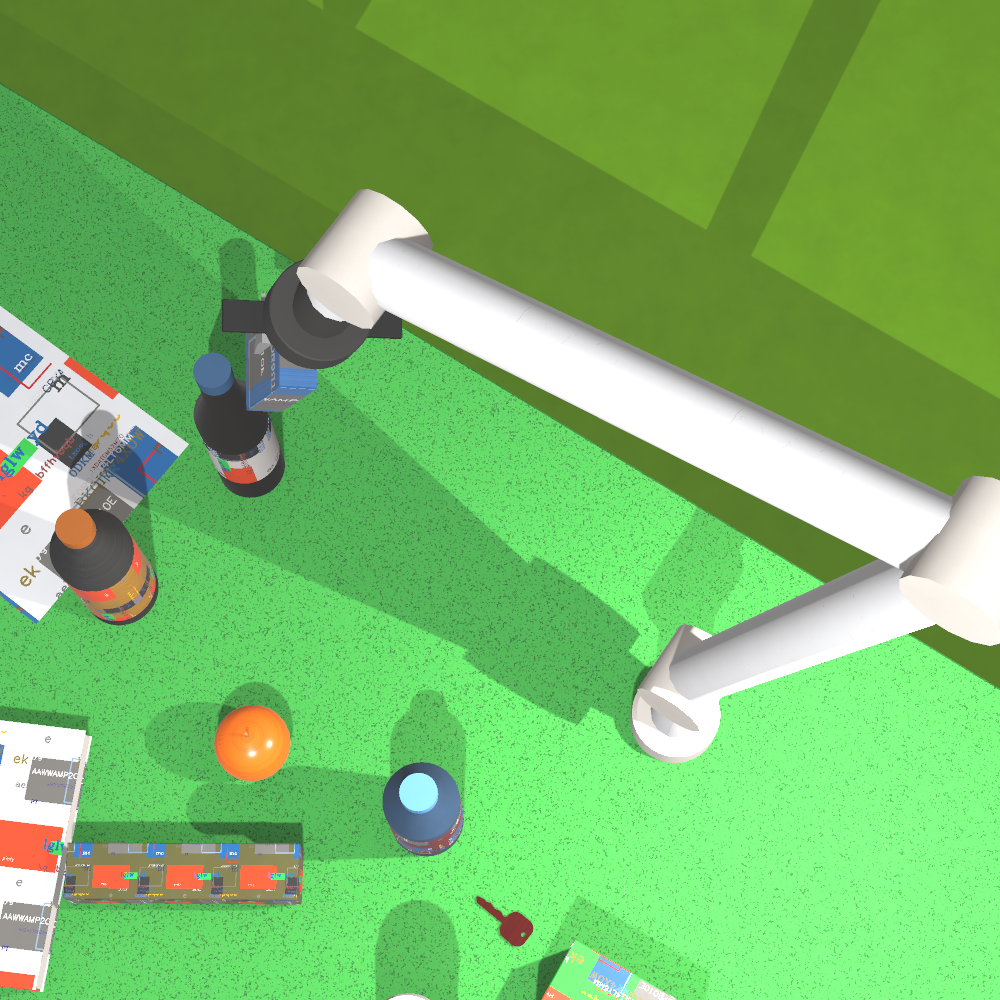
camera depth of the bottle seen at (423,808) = 1.48 metres.
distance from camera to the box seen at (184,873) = 1.57 metres.
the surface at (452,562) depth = 1.69 metres.
